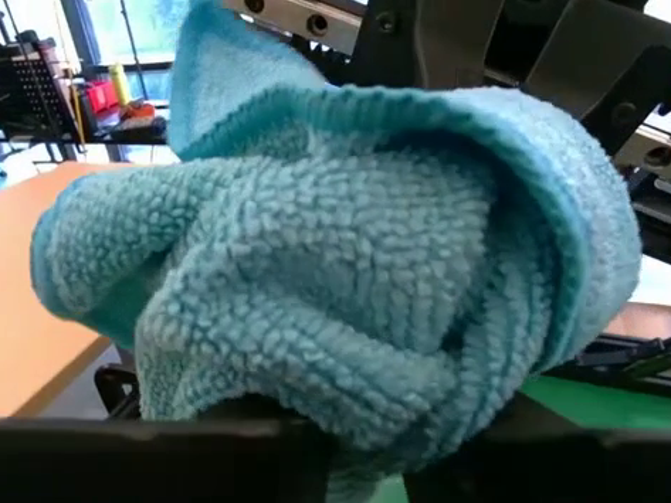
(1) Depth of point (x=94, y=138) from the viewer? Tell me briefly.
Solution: Somewhere near 213.8 cm.
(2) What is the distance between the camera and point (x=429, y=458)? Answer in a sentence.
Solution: It's 6.3 cm away.
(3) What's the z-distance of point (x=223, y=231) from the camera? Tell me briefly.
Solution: Somewhere near 6.8 cm.
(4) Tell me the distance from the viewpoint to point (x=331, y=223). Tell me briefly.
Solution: Somewhere near 6.4 cm.
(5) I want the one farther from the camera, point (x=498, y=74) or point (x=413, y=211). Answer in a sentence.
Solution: That would be point (x=498, y=74).
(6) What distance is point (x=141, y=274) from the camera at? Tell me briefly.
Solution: Depth: 8.1 cm.
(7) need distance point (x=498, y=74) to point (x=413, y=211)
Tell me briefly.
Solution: Somewhere around 7.0 cm.
